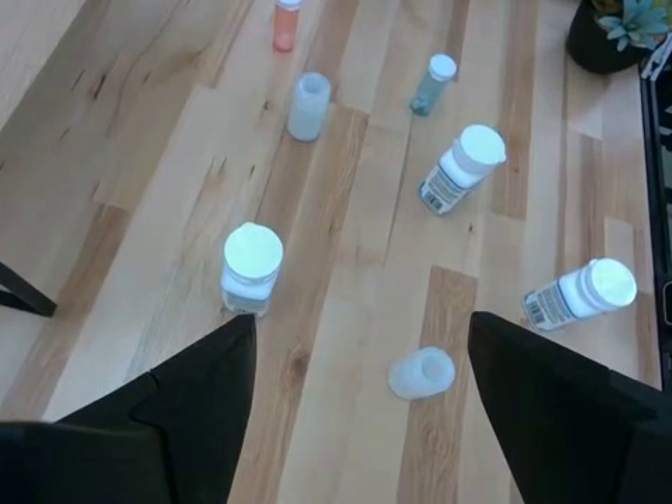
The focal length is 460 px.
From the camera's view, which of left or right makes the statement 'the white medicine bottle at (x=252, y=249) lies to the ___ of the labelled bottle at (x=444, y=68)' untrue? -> right
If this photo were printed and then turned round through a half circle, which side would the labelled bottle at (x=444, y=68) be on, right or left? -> left
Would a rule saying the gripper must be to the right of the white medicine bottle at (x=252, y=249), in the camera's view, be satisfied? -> yes
